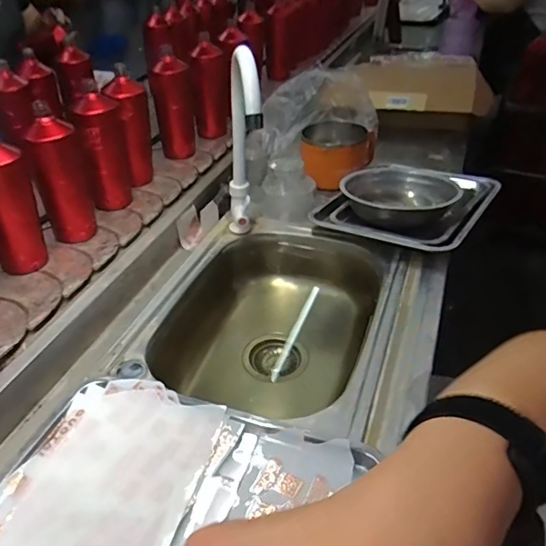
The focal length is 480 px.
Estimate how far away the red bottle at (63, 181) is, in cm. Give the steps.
Opposite edges: (36, 100), (78, 243)
Actual size ≈ 23.9 cm
Apparent size = √((78 - 36)² + (243 - 100)²) = 149 px
Depth = focal length × actual size / apparent size = 480 × 23.9 / 149 = 77.0 cm
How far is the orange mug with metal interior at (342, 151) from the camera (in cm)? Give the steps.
Opposite edges: (300, 152), (374, 152)
Actual size ≈ 14.7 cm
Apparent size = 374 - 300 = 74 px
Depth = focal length × actual size / apparent size = 480 × 14.7 / 74 = 95.4 cm
